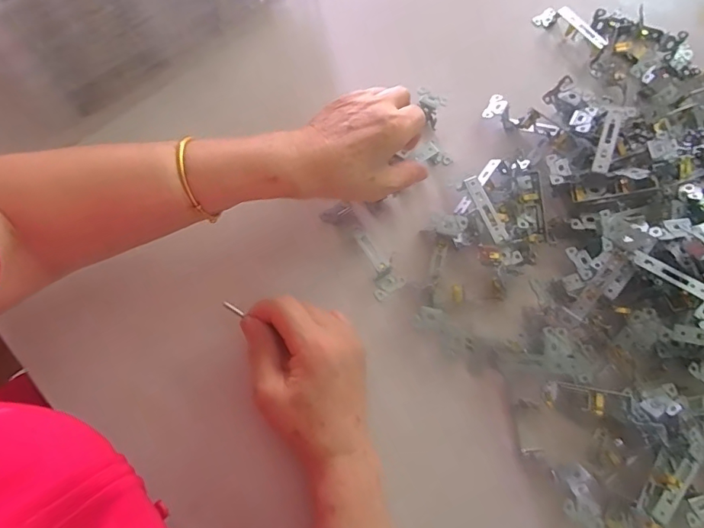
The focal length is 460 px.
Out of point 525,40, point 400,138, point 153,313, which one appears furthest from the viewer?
point 525,40

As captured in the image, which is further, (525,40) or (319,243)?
(525,40)

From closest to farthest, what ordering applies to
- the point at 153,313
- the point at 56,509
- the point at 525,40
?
the point at 56,509
the point at 153,313
the point at 525,40

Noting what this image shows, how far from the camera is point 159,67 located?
49.1 cm

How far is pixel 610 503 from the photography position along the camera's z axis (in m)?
0.356

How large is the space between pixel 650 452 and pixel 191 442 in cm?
38.1

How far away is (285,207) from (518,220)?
0.224 meters

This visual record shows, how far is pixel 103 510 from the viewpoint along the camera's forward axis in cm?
25.3

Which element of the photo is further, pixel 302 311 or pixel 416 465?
pixel 416 465

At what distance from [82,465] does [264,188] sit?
211 mm

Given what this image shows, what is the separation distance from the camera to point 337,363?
328mm

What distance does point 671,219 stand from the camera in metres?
0.392

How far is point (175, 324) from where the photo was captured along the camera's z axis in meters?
0.431

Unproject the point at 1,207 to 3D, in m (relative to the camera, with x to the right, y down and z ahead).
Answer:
(-0.232, -0.037, 0.309)

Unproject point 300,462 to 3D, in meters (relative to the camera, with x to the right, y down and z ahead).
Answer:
(-0.037, 0.142, 0.328)

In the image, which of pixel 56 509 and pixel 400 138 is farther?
pixel 400 138

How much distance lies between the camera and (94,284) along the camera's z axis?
1.379 feet

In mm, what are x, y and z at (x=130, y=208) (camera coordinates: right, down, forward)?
(-161, -40, 337)

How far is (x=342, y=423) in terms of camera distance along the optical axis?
0.331 metres

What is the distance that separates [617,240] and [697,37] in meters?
0.342

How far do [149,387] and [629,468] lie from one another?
413 mm

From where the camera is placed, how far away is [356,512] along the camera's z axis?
0.313 m

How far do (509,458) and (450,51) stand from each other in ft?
1.512
